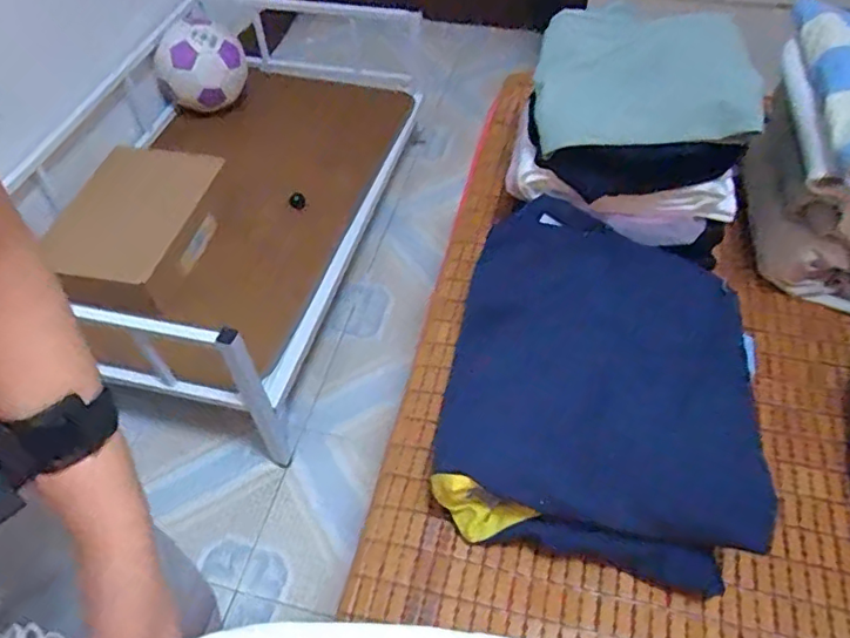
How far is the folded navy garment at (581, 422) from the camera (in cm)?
65.4
